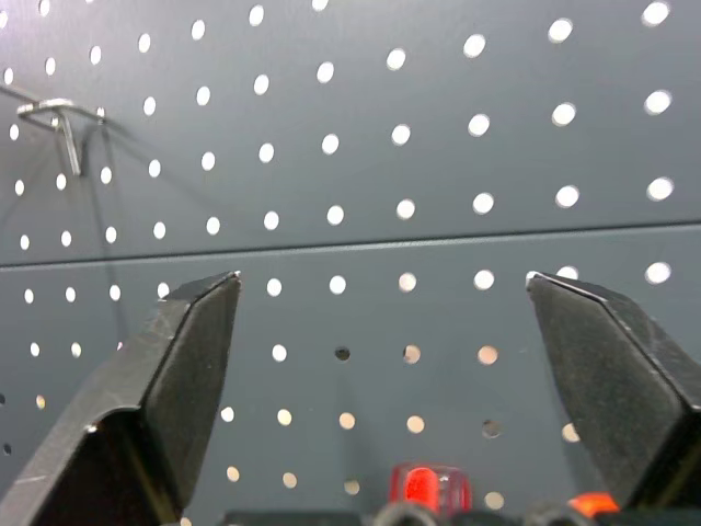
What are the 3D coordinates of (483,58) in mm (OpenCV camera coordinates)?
(51, -79, 165)

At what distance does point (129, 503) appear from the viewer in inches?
2.42

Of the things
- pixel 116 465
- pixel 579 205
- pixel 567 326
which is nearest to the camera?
pixel 116 465

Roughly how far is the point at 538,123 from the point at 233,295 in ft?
0.422

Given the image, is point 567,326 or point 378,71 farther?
point 378,71

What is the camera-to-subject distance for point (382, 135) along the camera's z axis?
17.7cm

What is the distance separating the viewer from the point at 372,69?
17.7cm

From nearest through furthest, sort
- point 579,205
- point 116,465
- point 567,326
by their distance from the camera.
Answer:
point 116,465 < point 567,326 < point 579,205

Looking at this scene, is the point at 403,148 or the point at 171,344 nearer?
the point at 171,344

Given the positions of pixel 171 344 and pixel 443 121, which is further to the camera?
pixel 443 121

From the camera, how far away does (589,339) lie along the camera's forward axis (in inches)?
3.21

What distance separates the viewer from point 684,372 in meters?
0.063

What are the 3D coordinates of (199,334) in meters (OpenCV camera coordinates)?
(-0.027, 0.013, 0.078)

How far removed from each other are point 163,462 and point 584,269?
0.147m

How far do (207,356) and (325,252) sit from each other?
10.7 cm

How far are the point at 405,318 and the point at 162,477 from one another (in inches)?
4.74

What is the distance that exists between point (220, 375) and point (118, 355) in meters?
0.027

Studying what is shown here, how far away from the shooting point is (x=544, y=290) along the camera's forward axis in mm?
100

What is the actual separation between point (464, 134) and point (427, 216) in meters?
0.035

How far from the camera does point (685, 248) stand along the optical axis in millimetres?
147

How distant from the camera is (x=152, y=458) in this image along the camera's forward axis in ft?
0.209

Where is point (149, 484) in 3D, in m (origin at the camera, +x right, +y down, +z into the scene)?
(-0.031, 0.034, 0.065)

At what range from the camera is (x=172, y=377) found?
67 mm
